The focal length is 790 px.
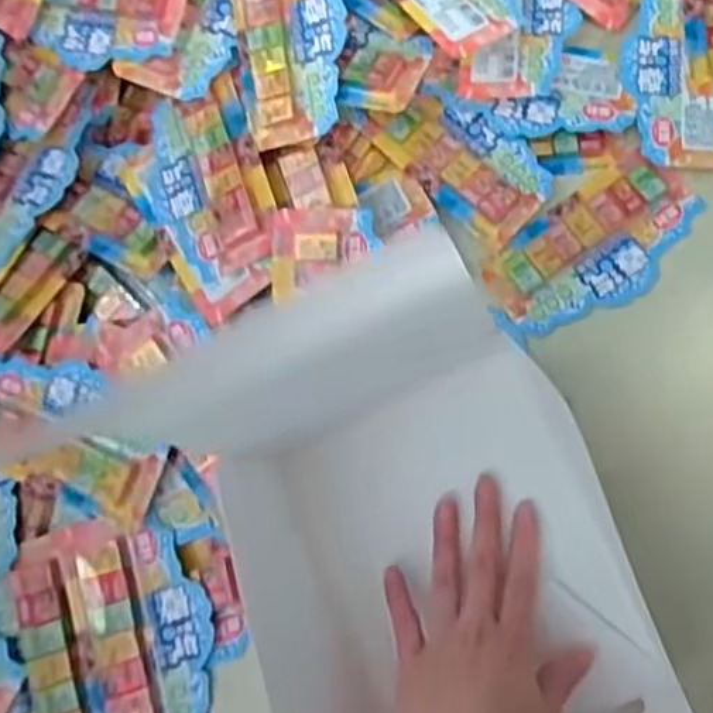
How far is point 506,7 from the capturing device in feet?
1.587

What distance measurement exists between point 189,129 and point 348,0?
0.137 metres

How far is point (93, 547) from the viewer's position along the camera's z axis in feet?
1.720

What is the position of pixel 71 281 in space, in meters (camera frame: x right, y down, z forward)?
(-0.186, -0.055, 0.573)

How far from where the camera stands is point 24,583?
0.540 meters

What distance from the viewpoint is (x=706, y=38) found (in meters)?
0.474

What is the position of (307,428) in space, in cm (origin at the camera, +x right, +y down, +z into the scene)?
(-2.6, 4.1, 50.0)

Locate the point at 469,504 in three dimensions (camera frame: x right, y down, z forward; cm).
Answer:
(7.0, 8.7, 48.4)

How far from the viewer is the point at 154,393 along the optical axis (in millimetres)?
514

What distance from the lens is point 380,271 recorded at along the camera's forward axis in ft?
1.635

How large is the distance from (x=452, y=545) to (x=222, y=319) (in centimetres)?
19.4

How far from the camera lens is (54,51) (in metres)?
0.566

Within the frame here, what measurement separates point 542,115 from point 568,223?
76 mm

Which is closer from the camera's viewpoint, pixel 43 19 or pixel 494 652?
pixel 494 652

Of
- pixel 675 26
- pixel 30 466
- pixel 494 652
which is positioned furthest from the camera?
pixel 30 466

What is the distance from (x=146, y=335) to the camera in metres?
0.524

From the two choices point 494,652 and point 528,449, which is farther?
point 528,449

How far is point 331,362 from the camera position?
49.7 cm

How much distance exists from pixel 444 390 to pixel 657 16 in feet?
0.965

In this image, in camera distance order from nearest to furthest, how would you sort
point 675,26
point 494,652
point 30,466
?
point 494,652 → point 675,26 → point 30,466

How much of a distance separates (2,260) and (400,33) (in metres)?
0.307

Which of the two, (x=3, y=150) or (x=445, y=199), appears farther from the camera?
(x=3, y=150)

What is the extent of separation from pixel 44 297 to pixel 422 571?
12.01 inches
